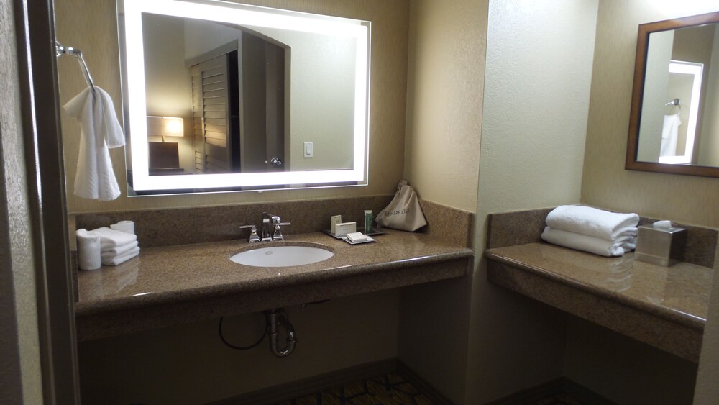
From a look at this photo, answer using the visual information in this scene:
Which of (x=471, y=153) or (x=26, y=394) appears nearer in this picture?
(x=26, y=394)

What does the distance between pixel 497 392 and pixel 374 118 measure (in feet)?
4.51

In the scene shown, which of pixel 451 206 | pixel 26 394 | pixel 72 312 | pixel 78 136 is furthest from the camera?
pixel 451 206

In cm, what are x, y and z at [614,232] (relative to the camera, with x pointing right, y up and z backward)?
(100, -12, -177)

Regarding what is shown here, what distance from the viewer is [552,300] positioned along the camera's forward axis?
1.62 metres

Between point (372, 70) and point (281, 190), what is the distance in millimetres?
715

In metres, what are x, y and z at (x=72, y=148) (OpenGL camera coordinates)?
(-1.03, 0.19, -1.61)

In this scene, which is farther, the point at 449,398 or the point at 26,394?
the point at 449,398

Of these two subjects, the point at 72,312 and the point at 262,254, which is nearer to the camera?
the point at 72,312

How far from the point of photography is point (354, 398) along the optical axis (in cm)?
212

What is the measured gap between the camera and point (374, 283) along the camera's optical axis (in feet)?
5.50

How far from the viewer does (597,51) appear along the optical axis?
2006 mm

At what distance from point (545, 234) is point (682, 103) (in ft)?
2.36

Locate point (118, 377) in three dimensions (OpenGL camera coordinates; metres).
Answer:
(-0.94, -0.68, -1.75)

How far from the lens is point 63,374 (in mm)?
544

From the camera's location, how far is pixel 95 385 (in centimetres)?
171

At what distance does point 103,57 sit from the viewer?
63.4 inches

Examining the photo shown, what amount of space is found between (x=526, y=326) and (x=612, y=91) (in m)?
1.11

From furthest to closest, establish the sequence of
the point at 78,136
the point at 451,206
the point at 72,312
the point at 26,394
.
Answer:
the point at 451,206 > the point at 78,136 > the point at 72,312 > the point at 26,394

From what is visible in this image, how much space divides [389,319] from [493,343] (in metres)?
0.57

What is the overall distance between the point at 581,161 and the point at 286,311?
1528 mm

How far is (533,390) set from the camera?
2.11 m

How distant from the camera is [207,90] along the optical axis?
5.94ft
